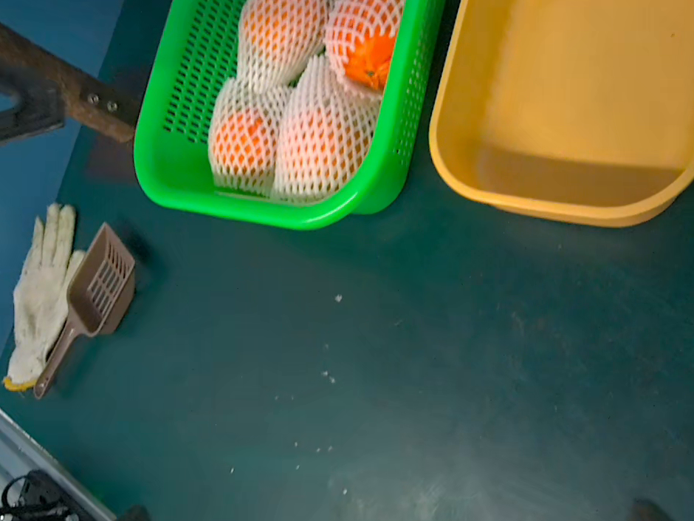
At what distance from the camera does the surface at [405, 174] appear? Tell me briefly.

The depth is 15.7 inches.

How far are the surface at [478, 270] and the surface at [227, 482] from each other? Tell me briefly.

They're about 11.1 inches apart.

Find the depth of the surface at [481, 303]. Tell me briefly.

Approximately 14.2 inches.

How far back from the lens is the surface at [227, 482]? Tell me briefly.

Its depth is about 17.7 inches.

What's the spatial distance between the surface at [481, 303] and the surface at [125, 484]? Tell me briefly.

The distance is about 16.0 inches.

